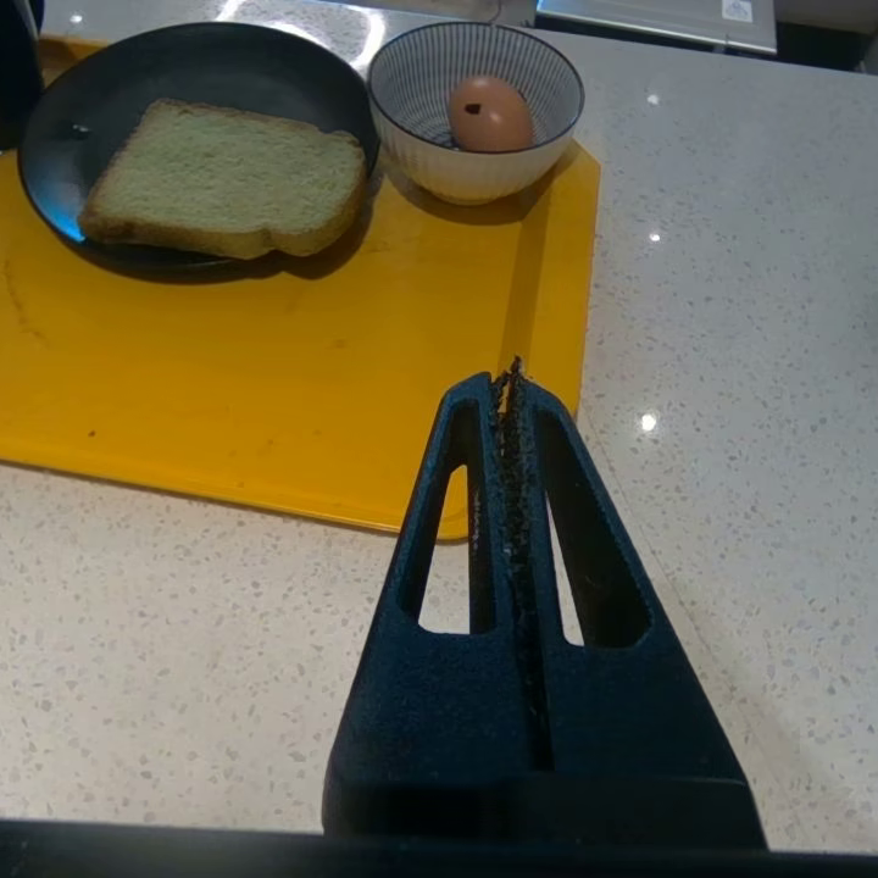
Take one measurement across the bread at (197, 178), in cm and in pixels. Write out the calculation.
True size ≈ 14.0 cm
Opposite edges: (106, 167), (362, 198)
Apparent size = √((362 - 106)² + (198 - 167)²) = 258 px
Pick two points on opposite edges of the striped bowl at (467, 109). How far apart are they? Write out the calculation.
True size ≈ 11.3 cm
Opposite edges: (380, 139), (577, 73)
Apparent size = √((577 - 380)² + (139 - 73)²) = 208 px
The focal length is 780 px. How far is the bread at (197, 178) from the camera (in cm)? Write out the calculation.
Distance from the camera = focal length · true size / apparent size = 780 · 14.0 / 258 = 42.3 cm
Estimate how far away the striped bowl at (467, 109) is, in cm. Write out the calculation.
Distance from the camera = focal length · true size / apparent size = 780 · 11.3 / 208 = 42.4 cm
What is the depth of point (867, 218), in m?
0.463
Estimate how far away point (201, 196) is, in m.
0.400
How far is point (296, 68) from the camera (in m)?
0.475
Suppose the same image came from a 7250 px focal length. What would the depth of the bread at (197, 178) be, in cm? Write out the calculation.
Distance from the camera = focal length · true size / apparent size = 7250 · 14.0 / 258 = 393.4 cm
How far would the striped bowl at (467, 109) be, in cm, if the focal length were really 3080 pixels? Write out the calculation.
Distance from the camera = focal length · true size / apparent size = 3080 · 11.3 / 208 = 167.3 cm
